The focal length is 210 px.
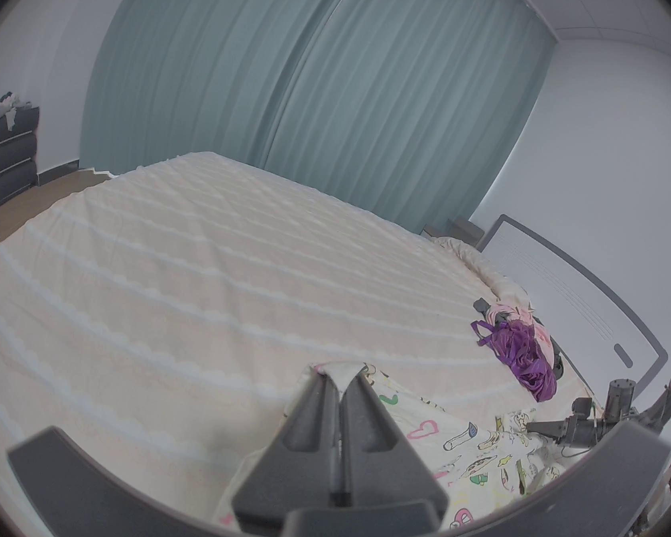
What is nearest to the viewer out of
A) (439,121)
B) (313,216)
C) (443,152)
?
(313,216)

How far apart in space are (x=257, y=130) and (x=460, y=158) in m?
1.45

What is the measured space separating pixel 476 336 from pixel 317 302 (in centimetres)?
46.3

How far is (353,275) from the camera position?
481 mm

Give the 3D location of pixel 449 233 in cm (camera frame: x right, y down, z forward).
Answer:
(101.8, -31.4, 169.5)

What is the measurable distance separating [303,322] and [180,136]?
4.777ft

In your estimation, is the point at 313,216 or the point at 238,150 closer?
the point at 313,216

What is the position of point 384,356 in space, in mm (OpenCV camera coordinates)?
(76, 138, 307)

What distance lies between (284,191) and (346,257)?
45.0 cm

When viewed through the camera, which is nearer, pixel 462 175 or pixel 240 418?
pixel 240 418

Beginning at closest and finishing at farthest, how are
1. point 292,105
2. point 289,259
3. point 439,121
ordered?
point 289,259 < point 292,105 < point 439,121

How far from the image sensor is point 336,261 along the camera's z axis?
1.628ft

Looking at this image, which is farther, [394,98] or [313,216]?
[394,98]

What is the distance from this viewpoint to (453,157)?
1.28 metres

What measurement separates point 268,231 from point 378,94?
1193 millimetres

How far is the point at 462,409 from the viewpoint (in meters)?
0.27

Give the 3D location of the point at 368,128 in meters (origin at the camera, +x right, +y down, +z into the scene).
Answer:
(0.208, -0.875, 1.133)

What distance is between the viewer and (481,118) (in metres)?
1.13

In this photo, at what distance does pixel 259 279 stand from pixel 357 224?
0.59 m

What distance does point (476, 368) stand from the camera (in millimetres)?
370

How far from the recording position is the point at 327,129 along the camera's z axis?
1.11 m

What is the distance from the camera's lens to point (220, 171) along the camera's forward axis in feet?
2.24

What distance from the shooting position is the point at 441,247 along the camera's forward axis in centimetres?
126.3
